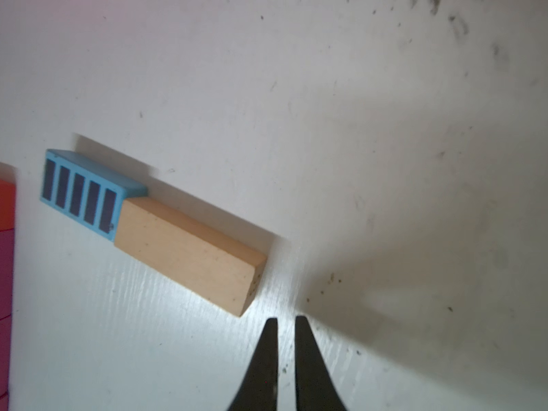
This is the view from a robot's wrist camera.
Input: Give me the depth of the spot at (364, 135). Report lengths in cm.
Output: Approximately 9.7 centimeters.
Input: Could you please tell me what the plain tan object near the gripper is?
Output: A wooden block
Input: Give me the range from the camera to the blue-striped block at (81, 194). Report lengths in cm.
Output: Approximately 12.2 centimeters.
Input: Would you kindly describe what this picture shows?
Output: A dark two-fingered gripper is above a scuffed whitish surface where a blue block with dark stripes touches a plain tan block, with some red and pink items at the left edge.
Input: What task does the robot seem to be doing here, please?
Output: It seems to be reaching toward the blocks, perhaps to pick one up.
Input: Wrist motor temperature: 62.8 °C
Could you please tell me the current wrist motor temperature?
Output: The wrist motor temperature is 62.8 °C.
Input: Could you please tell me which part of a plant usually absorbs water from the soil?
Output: The roots usually absorb water from the soil.
